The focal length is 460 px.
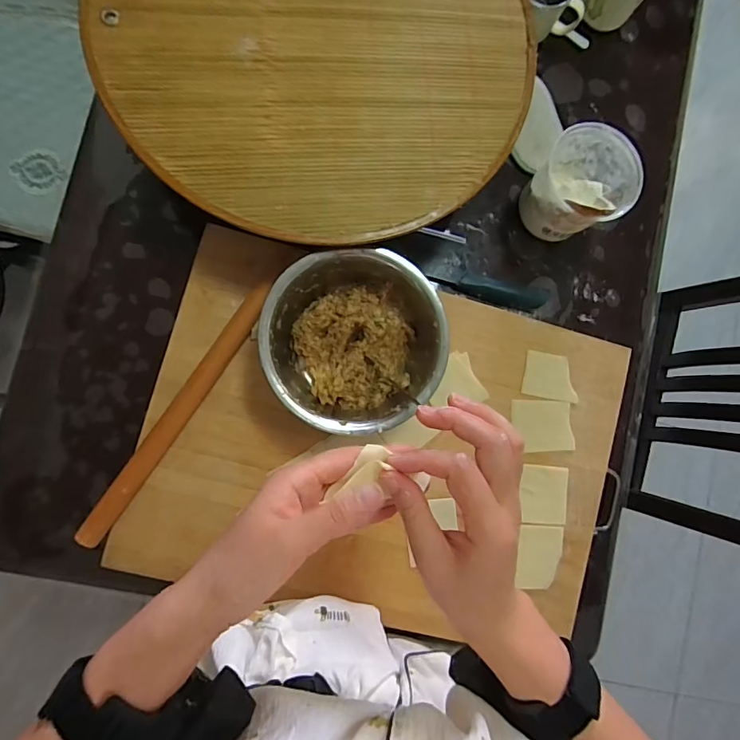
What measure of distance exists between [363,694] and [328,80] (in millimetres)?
568

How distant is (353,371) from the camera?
51.7 cm

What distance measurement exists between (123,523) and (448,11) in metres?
0.659

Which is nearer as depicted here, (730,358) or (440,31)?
(440,31)

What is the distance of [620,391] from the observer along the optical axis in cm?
60.7

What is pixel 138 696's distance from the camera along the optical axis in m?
0.236

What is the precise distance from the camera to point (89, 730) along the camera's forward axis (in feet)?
0.758

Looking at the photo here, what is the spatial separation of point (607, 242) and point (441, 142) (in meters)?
0.316

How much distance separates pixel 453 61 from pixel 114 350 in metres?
0.502

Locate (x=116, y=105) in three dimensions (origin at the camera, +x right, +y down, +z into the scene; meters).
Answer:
(-0.242, -0.253, 0.436)

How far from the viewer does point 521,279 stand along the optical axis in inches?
24.45

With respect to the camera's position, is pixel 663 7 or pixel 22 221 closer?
pixel 663 7

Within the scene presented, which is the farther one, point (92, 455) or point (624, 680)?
point (624, 680)

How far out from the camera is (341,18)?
47.5 cm

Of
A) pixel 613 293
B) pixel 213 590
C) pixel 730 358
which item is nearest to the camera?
pixel 213 590

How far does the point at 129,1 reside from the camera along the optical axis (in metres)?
0.447

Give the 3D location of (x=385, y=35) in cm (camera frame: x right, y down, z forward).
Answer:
(1.6, -35.1, 47.8)

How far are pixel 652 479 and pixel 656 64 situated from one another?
1.370 m

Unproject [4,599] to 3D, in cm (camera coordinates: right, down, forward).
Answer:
(-100.9, 63.3, 125.6)

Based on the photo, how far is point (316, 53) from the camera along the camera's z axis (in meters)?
0.468

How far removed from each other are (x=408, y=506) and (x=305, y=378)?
0.299 m

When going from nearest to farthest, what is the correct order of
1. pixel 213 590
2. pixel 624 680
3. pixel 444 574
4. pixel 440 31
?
pixel 213 590 → pixel 444 574 → pixel 440 31 → pixel 624 680

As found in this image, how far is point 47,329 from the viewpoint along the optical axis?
53.6 cm
